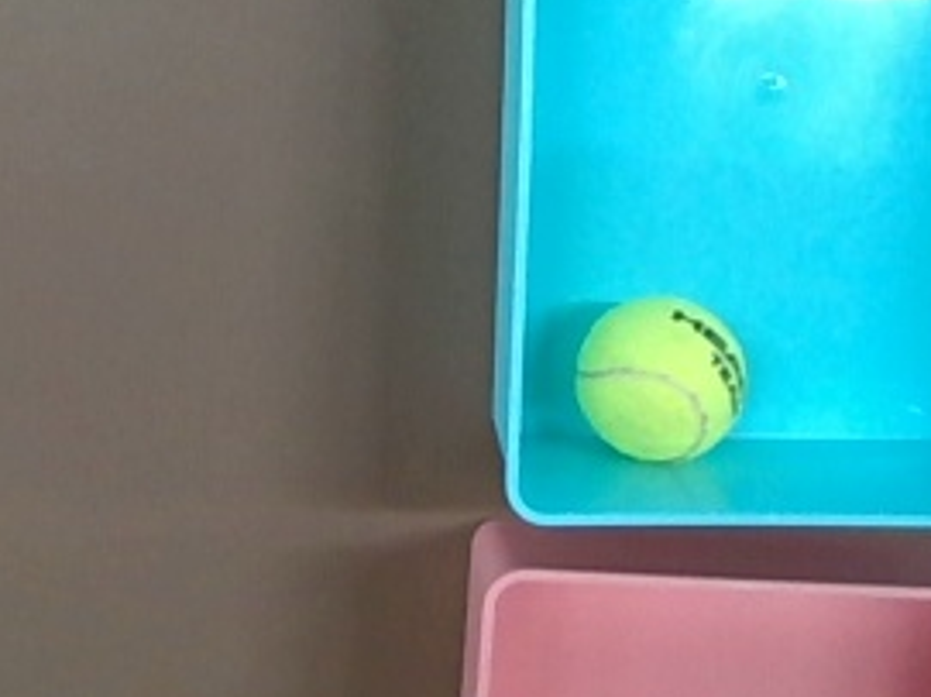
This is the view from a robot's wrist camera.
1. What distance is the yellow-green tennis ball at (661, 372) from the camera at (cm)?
About 50.7 cm.
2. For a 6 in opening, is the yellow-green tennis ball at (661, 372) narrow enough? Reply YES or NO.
YES.
